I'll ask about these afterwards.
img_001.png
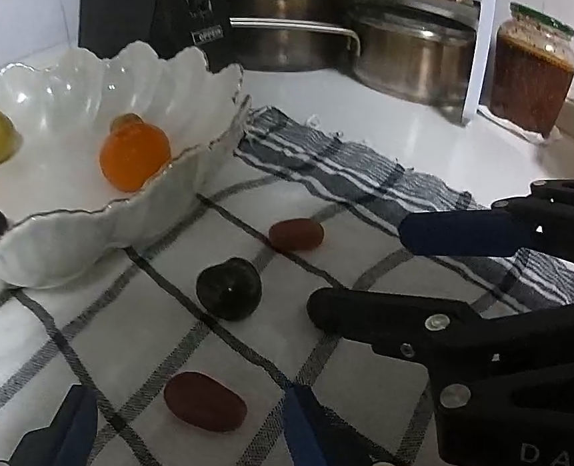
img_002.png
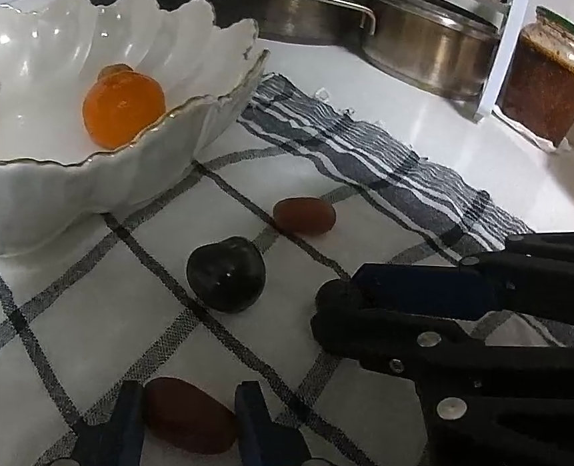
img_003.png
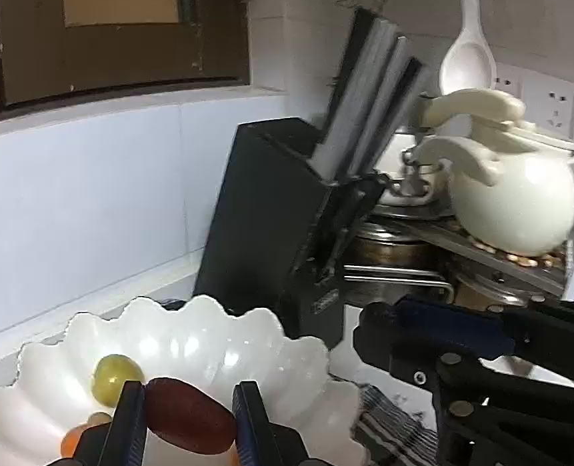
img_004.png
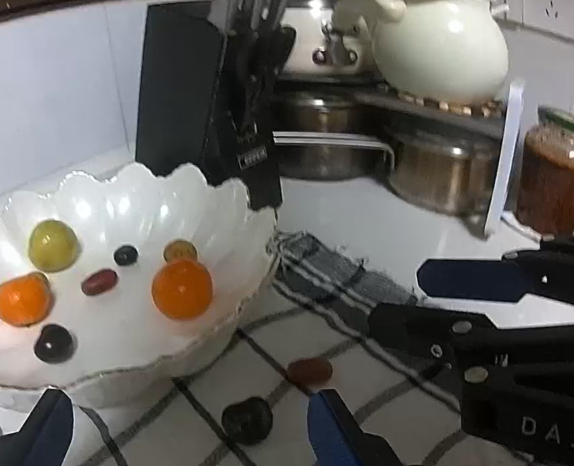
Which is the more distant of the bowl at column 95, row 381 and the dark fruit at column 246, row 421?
Farther: the dark fruit
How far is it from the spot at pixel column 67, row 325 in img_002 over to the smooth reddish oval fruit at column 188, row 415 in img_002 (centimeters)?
My estimate is 6.2 cm.
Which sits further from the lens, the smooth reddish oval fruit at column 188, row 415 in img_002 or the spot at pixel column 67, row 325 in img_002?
The spot at pixel column 67, row 325 in img_002 is more distant.
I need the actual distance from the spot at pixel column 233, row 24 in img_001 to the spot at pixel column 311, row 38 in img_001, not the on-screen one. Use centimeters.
roughly 10.9 cm
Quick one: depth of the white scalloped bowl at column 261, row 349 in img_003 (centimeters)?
Its depth is about 36.2 cm.
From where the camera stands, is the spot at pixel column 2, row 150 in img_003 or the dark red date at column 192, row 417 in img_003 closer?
The dark red date at column 192, row 417 in img_003 is closer to the camera.
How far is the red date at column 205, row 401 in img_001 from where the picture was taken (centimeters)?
Close to 13.7 cm.
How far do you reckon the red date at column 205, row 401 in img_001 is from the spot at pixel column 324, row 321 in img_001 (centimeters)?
My estimate is 6.5 cm.
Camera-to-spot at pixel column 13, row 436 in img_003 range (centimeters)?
Its depth is about 22.8 cm.
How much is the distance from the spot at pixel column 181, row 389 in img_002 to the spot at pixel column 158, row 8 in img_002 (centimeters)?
I'd say 26.8 cm.
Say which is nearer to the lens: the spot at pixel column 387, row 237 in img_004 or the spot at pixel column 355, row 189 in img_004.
The spot at pixel column 387, row 237 in img_004 is closest.
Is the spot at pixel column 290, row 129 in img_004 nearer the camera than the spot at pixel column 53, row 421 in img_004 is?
No
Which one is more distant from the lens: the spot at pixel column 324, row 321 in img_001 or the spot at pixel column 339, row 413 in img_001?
The spot at pixel column 324, row 321 in img_001, I'd say.
